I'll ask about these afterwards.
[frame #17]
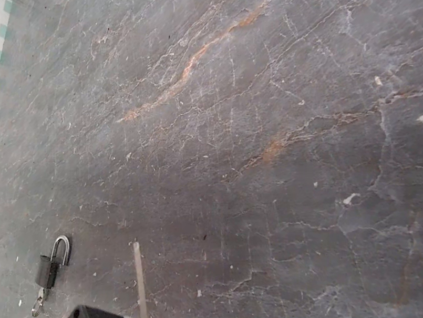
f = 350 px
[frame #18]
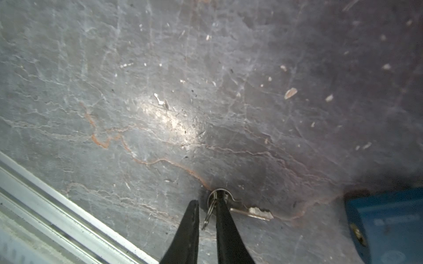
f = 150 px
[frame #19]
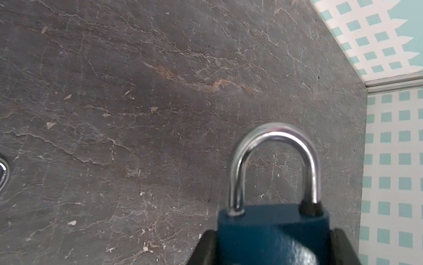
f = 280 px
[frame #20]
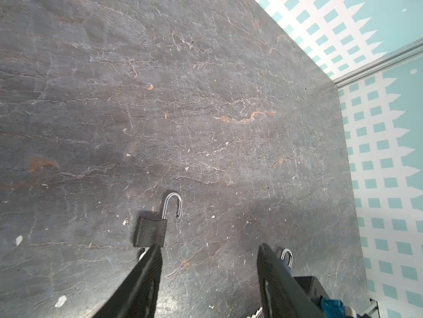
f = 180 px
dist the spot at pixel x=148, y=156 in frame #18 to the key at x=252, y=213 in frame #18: 79 millimeters
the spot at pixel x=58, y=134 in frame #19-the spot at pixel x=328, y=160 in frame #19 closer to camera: the spot at pixel x=58, y=134 in frame #19
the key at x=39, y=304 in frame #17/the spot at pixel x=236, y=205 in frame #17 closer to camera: the spot at pixel x=236, y=205 in frame #17
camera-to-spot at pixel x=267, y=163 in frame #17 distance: 236 millimeters
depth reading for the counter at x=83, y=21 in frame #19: 269 millimeters
